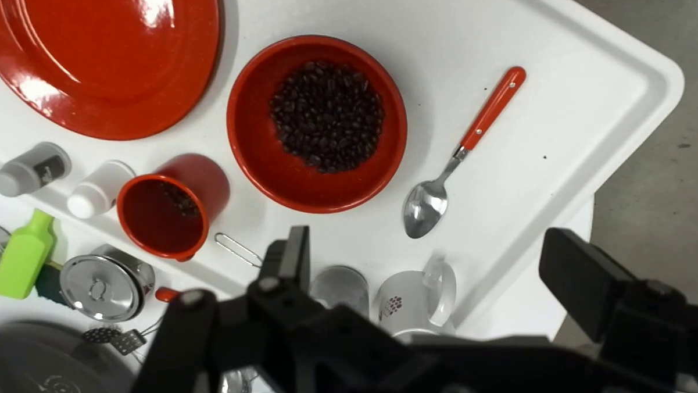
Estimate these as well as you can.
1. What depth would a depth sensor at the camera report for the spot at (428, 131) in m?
0.433 metres
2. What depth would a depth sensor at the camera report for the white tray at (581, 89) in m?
0.401 metres
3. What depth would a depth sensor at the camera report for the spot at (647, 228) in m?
1.302 metres
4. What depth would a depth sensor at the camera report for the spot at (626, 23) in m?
1.092 metres
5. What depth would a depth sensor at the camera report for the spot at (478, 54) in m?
0.398 metres
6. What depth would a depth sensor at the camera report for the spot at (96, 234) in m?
0.491 metres
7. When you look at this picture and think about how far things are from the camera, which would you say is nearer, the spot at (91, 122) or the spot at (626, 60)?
the spot at (626, 60)
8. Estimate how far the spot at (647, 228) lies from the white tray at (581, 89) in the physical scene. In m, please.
1.147 metres
